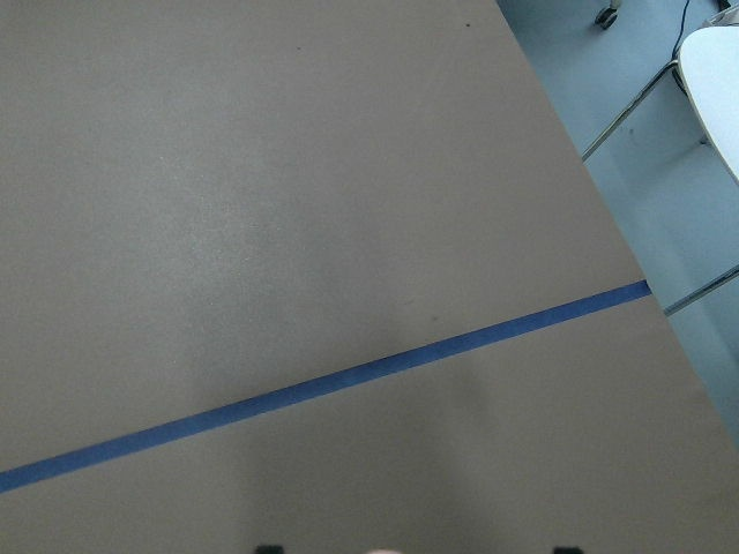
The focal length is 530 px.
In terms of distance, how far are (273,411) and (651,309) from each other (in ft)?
0.784

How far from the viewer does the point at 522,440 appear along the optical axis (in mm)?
298

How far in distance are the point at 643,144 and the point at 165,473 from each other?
62.68 inches

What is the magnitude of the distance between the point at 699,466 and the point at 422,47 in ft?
1.091

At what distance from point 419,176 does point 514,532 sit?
221mm

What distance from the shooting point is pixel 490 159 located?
369 mm

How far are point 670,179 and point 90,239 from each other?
1.546 metres

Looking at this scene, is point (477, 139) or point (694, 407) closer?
point (694, 407)

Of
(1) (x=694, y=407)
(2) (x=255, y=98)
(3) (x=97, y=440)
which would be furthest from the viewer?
(2) (x=255, y=98)

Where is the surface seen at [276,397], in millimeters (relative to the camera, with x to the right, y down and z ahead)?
(-52, 68, 297)

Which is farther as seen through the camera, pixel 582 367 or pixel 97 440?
pixel 582 367

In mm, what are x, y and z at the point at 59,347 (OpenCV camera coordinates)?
(-175, 41, 299)

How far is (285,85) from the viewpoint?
38.1 cm

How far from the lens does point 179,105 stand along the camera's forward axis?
14.47 inches

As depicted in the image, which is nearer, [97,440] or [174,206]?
[97,440]

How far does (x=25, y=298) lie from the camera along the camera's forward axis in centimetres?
30.8

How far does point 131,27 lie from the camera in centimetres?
39.2

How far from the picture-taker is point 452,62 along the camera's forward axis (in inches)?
15.78

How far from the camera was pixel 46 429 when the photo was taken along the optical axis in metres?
0.282

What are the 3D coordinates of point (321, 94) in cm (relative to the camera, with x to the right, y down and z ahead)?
(-3.5, -12.9, 38.0)

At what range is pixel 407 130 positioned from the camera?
0.373 m

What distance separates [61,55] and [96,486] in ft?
0.967

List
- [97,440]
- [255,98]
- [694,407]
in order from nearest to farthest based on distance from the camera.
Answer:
[97,440] < [694,407] < [255,98]
